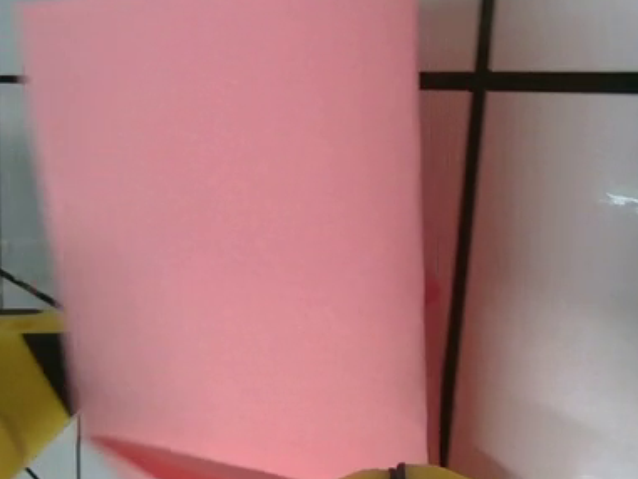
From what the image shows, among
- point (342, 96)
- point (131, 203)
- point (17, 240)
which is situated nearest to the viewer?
point (342, 96)

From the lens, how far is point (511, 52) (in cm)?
12.7

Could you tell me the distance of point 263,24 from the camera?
0.368ft

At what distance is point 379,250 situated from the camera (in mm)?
116

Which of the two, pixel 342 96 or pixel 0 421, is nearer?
pixel 342 96

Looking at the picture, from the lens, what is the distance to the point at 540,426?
0.13 meters

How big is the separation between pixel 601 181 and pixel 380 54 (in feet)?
0.15

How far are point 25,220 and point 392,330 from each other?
0.875 feet

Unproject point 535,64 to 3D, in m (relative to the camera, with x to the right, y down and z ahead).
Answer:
(0.041, -0.033, 0.123)

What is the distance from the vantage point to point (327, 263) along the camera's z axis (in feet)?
0.38

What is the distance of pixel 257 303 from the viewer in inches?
4.83

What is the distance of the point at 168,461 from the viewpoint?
5.73 inches

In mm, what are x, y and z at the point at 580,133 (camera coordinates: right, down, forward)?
(48, -19, 117)

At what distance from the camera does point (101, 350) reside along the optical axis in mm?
154

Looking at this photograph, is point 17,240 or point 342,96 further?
point 17,240

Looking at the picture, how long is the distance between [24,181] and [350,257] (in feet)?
0.86

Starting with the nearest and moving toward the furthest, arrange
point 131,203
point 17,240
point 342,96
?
point 342,96, point 131,203, point 17,240

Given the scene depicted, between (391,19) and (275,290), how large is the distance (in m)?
0.05

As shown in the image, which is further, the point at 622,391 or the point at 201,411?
the point at 201,411

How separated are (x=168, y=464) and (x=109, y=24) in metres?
0.09

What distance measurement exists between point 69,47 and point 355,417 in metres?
0.09

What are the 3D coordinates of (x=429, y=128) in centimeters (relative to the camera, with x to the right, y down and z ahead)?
(2.4, -2.4, 14.3)

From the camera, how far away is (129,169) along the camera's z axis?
132 mm
